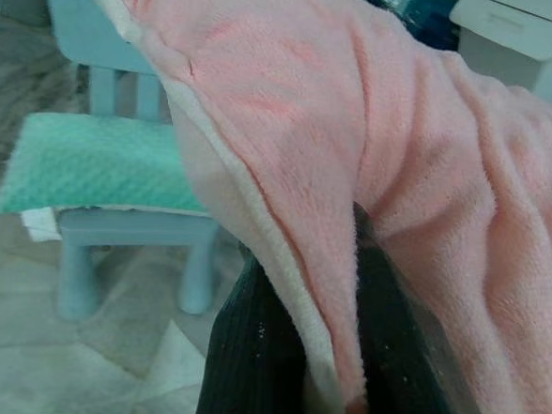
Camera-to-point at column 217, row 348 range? Maybe 6.0 cm.
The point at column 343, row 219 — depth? Depth: 6.4 cm.
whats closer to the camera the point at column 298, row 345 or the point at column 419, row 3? The point at column 298, row 345.
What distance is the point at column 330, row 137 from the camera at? 8.0 cm.
